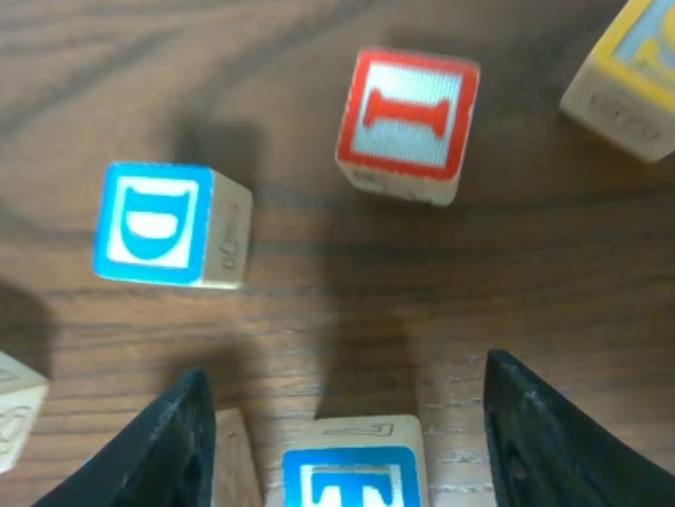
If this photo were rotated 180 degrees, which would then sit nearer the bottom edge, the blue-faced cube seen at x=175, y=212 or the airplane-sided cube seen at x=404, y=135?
the airplane-sided cube

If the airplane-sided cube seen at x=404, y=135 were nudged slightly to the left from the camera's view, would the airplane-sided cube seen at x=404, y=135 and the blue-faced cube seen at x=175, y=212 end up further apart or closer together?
closer together

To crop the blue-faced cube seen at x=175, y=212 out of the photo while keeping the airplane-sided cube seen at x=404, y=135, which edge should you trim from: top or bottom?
bottom

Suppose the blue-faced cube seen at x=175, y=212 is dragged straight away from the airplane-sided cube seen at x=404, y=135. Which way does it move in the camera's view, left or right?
left

